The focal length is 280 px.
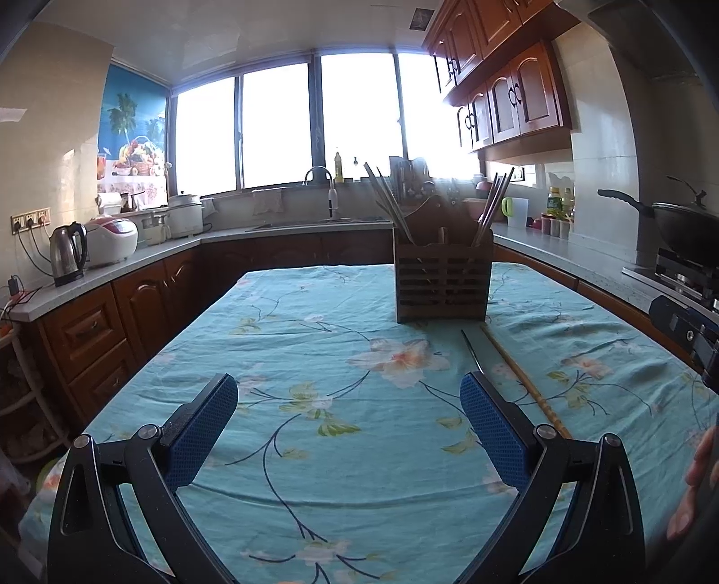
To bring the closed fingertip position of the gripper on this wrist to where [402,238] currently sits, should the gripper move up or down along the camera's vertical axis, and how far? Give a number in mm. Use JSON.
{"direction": "up", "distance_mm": 112}

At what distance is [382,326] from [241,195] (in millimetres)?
1842

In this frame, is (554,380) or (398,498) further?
(554,380)

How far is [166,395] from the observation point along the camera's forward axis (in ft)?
0.78

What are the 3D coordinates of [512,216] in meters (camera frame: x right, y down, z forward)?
(0.849, -0.400, 1.197)

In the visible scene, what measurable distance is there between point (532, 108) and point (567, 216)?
0.50 m

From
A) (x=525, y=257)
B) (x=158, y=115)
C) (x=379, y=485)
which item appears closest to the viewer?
(x=379, y=485)

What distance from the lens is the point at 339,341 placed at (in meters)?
0.36

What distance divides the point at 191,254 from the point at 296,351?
1296 mm

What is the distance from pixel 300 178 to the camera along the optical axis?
1.98m

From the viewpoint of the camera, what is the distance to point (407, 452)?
0.18 meters

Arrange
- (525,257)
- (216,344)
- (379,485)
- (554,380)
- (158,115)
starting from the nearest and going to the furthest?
(379,485) < (554,380) < (216,344) < (525,257) < (158,115)

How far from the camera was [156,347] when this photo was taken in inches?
39.55

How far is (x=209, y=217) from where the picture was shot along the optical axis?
1.88 metres

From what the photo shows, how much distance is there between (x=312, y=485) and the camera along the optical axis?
15.6cm

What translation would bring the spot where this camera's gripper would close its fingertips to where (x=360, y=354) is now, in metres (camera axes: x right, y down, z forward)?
(0.017, 0.036, 0.194)

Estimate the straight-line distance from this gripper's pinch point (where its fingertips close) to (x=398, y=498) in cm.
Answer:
10.4

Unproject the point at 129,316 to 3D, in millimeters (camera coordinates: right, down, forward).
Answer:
(-855, 87, 846)

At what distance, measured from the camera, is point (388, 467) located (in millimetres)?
169

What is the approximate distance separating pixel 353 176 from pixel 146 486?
2.02 metres

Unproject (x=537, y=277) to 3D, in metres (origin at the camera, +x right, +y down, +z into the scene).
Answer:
(0.471, -0.042, 0.566)

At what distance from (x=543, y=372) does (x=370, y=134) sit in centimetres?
207.6

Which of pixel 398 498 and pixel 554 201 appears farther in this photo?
pixel 554 201

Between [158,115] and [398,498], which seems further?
[158,115]

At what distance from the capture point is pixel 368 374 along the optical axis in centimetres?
28.3

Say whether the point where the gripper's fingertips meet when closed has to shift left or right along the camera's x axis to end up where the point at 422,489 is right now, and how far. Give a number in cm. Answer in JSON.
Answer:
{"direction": "right", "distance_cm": 5.1}

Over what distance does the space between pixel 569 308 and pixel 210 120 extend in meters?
2.59
